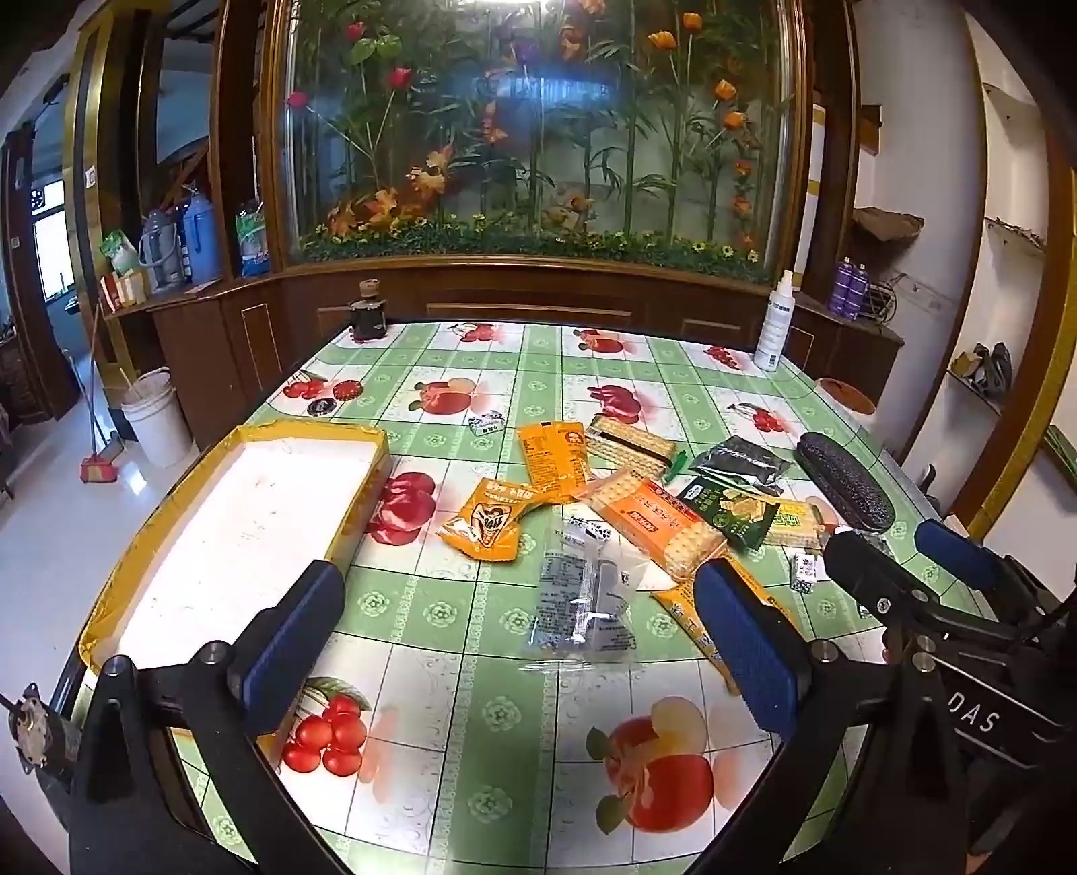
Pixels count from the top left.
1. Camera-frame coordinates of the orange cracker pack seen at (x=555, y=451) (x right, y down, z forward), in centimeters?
(3.4, 0.9, 37.2)
